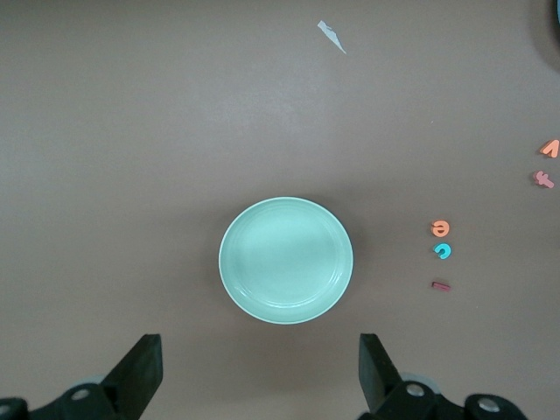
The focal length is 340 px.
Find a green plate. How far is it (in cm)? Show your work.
Location: (286, 258)
Edges: (219, 260), (352, 260)
Size in the image = 352 - 219 = 133 px
Real size ≈ 19.7 cm
Distance = focal length * real size / size in the image = 340 * 19.7 / 133 = 50.4 cm
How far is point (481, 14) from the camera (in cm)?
45.8
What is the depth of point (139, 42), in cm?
46.1
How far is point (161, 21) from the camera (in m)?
0.456
